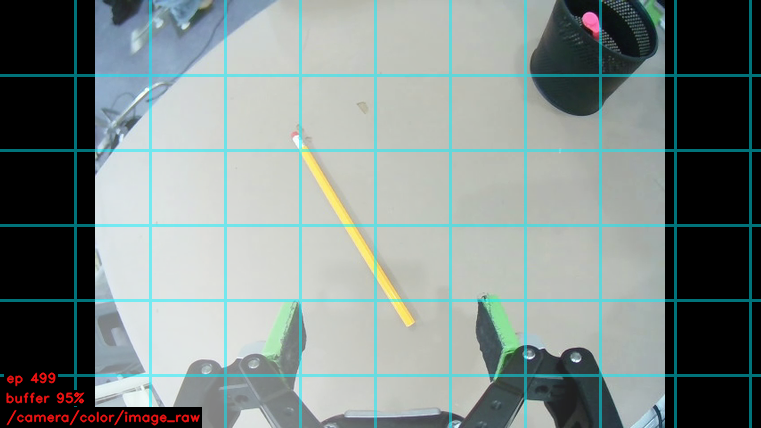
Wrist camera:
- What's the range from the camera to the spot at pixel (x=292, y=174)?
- 27 centimeters
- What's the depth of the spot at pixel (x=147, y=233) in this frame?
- 29 centimeters
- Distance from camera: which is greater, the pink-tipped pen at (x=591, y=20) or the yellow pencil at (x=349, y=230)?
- The yellow pencil
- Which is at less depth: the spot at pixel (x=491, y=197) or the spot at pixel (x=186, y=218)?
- The spot at pixel (x=491, y=197)
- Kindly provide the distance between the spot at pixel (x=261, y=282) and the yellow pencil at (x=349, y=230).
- 9 centimeters
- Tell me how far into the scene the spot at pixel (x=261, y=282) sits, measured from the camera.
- 26 centimeters
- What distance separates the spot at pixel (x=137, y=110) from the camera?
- 142 centimeters
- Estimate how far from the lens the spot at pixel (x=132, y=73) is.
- 147 centimeters
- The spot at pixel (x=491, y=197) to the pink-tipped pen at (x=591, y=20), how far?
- 15 centimeters
